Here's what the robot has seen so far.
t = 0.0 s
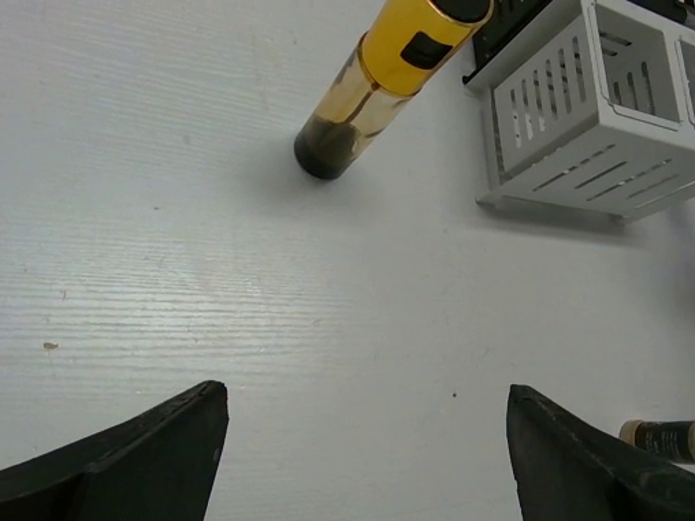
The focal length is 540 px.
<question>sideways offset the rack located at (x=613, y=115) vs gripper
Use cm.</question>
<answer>right: 15.2</answer>
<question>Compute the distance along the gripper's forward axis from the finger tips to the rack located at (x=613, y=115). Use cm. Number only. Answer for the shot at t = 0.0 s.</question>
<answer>24.6</answer>
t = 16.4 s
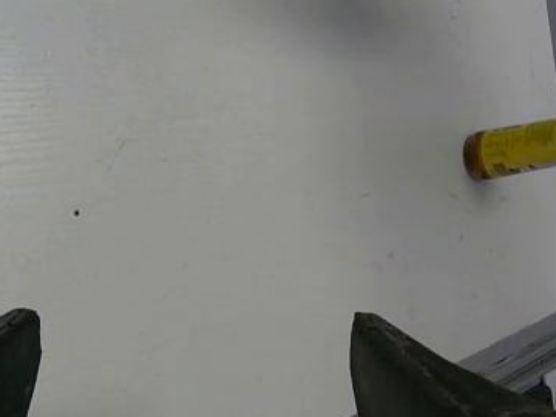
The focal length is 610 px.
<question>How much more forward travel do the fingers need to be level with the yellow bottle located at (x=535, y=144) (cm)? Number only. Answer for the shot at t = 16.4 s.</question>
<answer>30.0</answer>
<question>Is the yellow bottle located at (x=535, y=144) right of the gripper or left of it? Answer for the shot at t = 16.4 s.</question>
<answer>right</answer>
